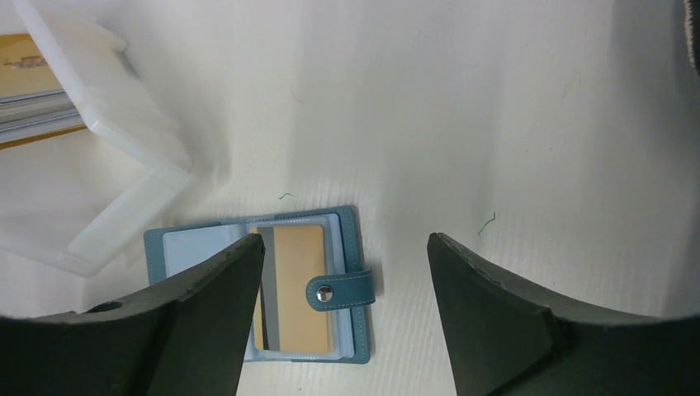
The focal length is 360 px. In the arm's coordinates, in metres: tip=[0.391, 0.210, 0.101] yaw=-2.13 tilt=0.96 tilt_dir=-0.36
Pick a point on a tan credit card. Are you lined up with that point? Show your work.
Tan credit card: at (292, 329)
Spot straight below the gripper: (382, 230)
Error right in the image ≈ -0.060 m
Error up in the image ≈ -0.067 m
Image right, in the arm's axes = (cos(yaw), sin(yaw)) = (cos(-2.13), sin(-2.13)) = (-0.531, -0.848)
Image up, in the arm's axes = (-sin(yaw), cos(yaw)) = (0.848, -0.531)
Move = error right × image right + error up × image up = -0.060 × (-0.531, -0.848) + (-0.067) × (0.848, -0.531) = (-0.025, 0.086) m
New position = tip + move = (0.391, 0.210) + (-0.025, 0.086) = (0.366, 0.296) m
Distance to move = √((-0.025)² + 0.086²) = 0.090 m
Lined up (within 0.02 m)? 0.090 ≥ 0.02, so no
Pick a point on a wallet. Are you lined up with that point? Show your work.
Wallet: at (317, 285)
Spot straight below the gripper: (382, 230)
Error right in the image ≈ -0.034 m
Error up in the image ≈ -0.032 m
Image right, in the arm's axes = (cos(yaw), sin(yaw)) = (cos(-2.13), sin(-2.13)) = (-0.531, -0.848)
Image up, in the arm's axes = (-sin(yaw), cos(yaw)) = (0.848, -0.531)
Move = error right × image right + error up × image up = -0.034 × (-0.531, -0.848) + (-0.032) × (0.848, -0.531) = (-0.009, 0.046) m
New position = tip + move = (0.391, 0.210) + (-0.009, 0.046) = (0.382, 0.256) m
Distance to move = √((-0.009)² + 0.046²) = 0.047 m
Lined up (within 0.02 m)? 0.047 ≥ 0.02, so no
